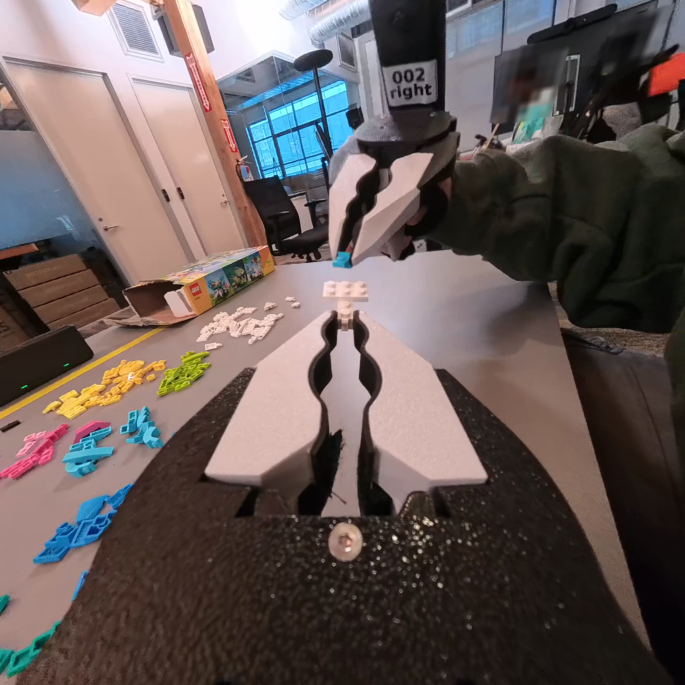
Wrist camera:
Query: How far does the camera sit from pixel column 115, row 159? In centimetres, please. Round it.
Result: 341 cm, roughly.
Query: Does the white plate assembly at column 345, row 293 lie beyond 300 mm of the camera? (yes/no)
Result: no
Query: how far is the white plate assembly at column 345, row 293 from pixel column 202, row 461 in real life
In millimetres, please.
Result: ~105 mm
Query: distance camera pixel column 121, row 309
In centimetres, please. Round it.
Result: Close to 356 cm.
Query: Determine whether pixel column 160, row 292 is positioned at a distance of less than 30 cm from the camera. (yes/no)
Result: no
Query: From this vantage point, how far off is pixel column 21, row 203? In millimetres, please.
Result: 2768 mm or so.
